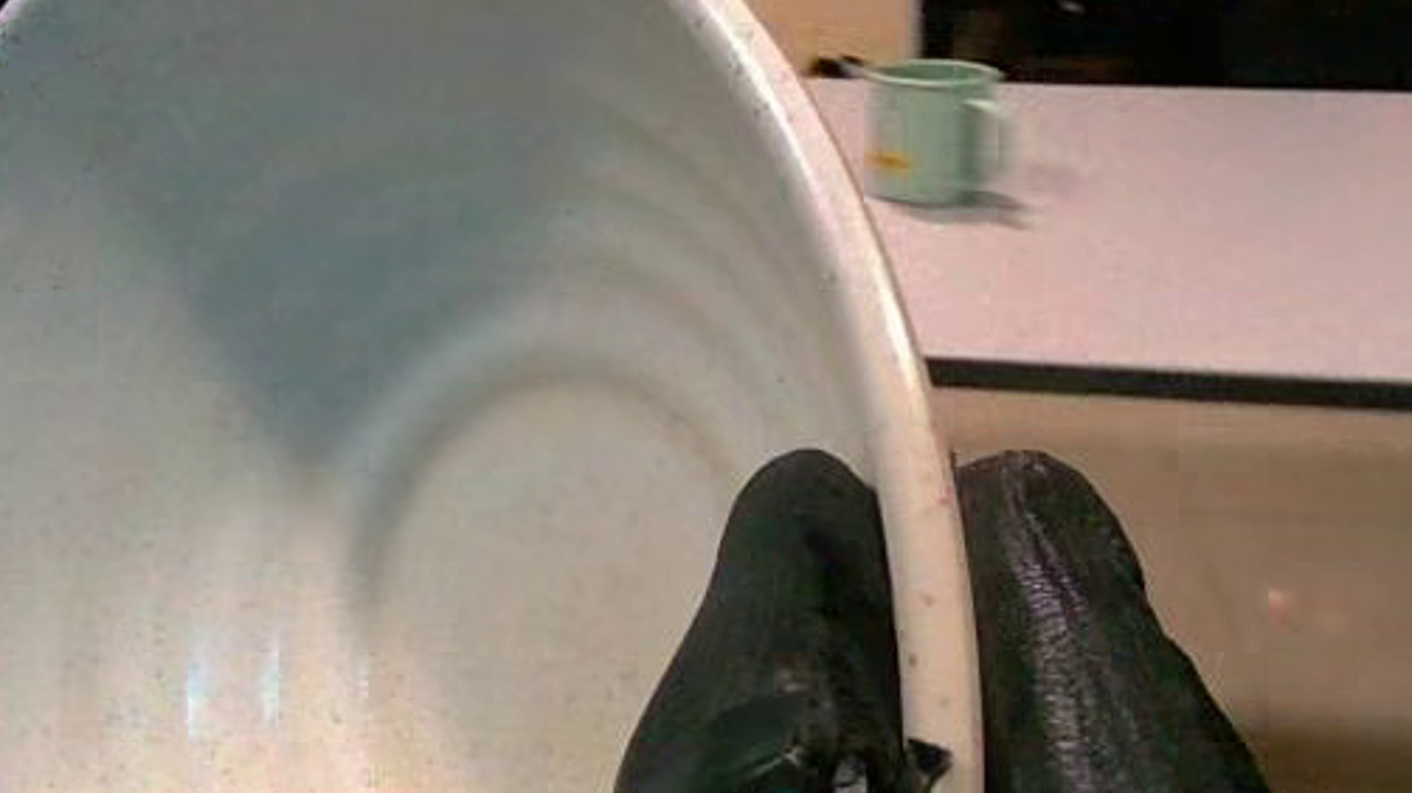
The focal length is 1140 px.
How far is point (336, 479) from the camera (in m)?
0.146
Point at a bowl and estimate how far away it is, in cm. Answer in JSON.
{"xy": [398, 243], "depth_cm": 13.5}
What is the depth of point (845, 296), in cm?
7.0
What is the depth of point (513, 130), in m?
0.119
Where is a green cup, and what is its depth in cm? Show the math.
Position in the image: (935, 116)
Endpoints: (869, 133), (1004, 130)
Apparent size = sqrt((1004 - 869)^2 + (133 - 130)^2) = 135 px
Actual size ≈ 9.3 cm
Distance = focal length * actual size / apparent size = 1140 * 9.3 / 135 = 78.5 cm
